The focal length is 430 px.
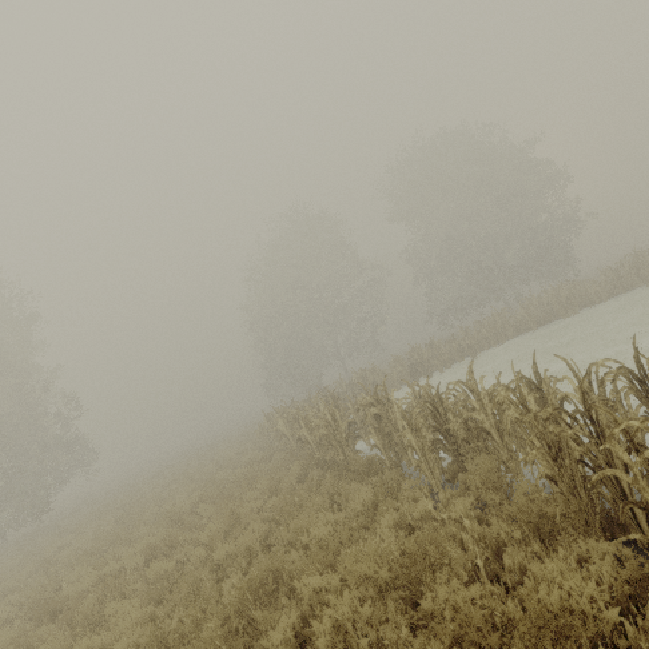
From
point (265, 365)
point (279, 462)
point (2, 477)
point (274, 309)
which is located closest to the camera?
point (279, 462)

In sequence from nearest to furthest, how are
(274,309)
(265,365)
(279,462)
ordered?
(279,462) < (274,309) < (265,365)

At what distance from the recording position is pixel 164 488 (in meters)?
20.9

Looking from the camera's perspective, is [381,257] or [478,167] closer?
[478,167]

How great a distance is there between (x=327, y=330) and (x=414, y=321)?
33.3 metres

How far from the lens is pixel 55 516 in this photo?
99.1ft

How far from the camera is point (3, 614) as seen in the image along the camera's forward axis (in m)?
9.66

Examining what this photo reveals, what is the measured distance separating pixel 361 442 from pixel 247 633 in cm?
1002

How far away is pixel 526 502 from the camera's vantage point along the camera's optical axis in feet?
16.8

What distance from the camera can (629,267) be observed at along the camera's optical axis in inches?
966

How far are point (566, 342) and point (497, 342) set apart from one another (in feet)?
20.8

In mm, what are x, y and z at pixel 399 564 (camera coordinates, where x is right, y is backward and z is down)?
(843, -5135, 2729)

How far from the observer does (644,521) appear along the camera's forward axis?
4642 mm

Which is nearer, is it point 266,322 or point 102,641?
point 102,641

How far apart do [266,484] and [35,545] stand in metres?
17.7

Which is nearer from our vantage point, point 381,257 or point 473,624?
point 473,624

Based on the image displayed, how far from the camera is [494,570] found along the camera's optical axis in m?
5.09

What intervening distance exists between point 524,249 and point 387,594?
34.2 meters

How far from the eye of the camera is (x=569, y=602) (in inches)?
141
